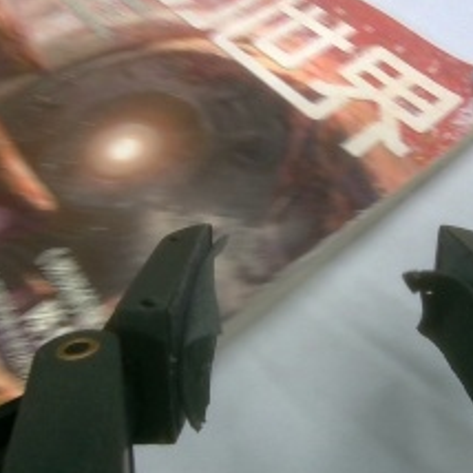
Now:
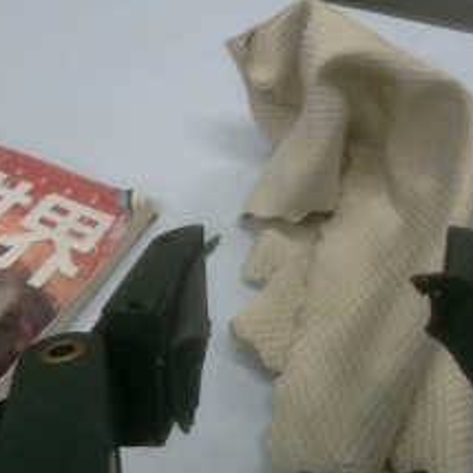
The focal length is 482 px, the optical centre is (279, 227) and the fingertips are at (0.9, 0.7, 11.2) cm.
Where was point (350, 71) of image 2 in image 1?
out of view
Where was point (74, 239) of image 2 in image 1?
[404, 111]
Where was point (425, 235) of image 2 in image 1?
out of view
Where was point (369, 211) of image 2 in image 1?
out of view
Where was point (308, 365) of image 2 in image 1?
out of view
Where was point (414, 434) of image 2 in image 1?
out of view
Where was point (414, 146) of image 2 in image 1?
out of view
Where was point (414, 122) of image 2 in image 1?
out of view
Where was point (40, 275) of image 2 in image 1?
[360, 142]
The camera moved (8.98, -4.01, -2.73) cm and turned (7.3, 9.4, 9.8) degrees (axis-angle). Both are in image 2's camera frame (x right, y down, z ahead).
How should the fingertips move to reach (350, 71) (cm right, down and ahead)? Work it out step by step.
Same point in image 1: out of view, so can't triangulate
Depth by eye ≈ 17.6 cm
Right of the camera = (x - centre x) · depth / focal length = (350 - 279) · 17.6 / 482 = 2.6 cm
Down from the camera = (y - centre y) · depth / focal length = (71 - 227) · 17.6 / 482 = -5.7 cm
From the fingertips = (right, down, depth) - fingertips = (2.6, -5.7, 17.6) - (0.9, 0.7, 11.2) = (1.7, -6.4, 6.4) cm
Between the fingers? no
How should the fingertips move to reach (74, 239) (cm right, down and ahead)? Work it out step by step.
Same point in image 1: (404, 111)
Lens distortion: small
Without the rotation = (404, 111) rotated by (-7.3, -9.4, -9.8) degrees = (305, 164)
Shift in x = 305 - 74 = 231 px
Pixels from centre = 305 - 279 = 26 px
Depth = (focal length · move right - pixels from centre · move ahead) / shift = (482 · 8.98 - 26 · (-2.73)) / 231 = (4328.36 - (-70.98)) / 231 = 4399.34 / 231 = 19.0 cm
Right of the camera = (x - centre x) · depth / focal length = (74 - 279) · 19.0 / 482 = -8.1 cm
Down from the camera = (y - centre y) · depth / focal length = (239 - 227) · 19.0 / 482 = 0.5 cm
From the fingertips = (right, down, depth) - fingertips = (-8.1, 0.5, 19.0) - (0.9, 0.7, 11.2) = (-9.0, -0.2, 7.8) cm
Between the fingers? no
